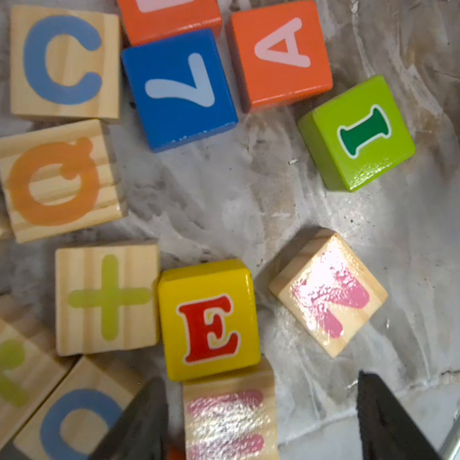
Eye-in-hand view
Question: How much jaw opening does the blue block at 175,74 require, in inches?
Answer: 1.1 inches

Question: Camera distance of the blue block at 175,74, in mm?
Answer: 117 millimeters

